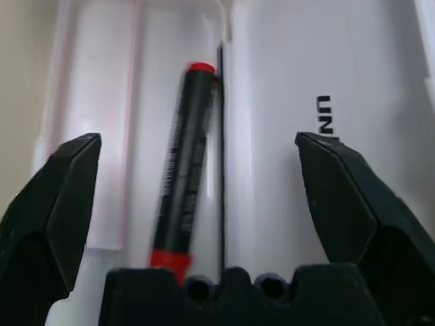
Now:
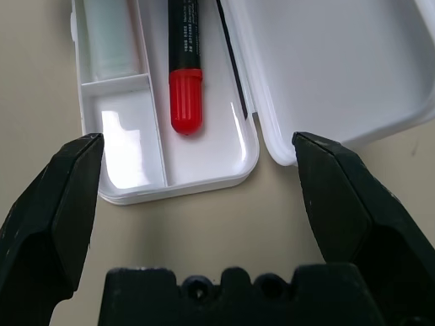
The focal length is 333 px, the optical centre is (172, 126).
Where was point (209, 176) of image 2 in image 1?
out of view
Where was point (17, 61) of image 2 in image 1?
out of view
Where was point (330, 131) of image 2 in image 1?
out of view
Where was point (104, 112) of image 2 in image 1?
hidden
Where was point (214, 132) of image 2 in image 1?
out of view
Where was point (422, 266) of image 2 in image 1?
on the gripper
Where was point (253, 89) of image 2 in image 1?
hidden
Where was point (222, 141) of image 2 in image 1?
out of view
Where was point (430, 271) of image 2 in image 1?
on the gripper
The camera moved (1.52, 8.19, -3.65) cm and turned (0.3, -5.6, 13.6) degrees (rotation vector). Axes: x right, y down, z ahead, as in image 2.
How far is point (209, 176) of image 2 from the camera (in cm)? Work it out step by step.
Same point in image 1: out of view, so can't triangulate
Estimated depth ≈ 16.3 cm
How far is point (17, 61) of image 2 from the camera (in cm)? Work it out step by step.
Same point in image 1: out of view, so can't triangulate
Estimated depth ≈ 19.2 cm
